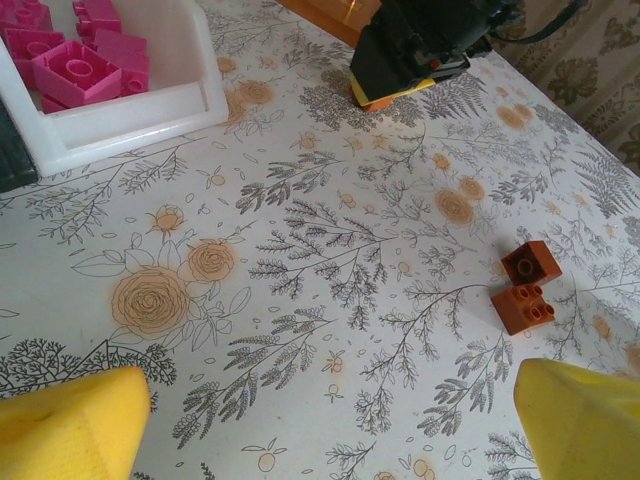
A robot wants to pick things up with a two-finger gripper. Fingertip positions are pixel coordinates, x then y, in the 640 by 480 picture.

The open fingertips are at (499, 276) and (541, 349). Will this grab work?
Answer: Yes

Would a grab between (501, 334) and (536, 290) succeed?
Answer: No

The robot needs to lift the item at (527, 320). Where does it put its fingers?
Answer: [[484, 297], [550, 329]]

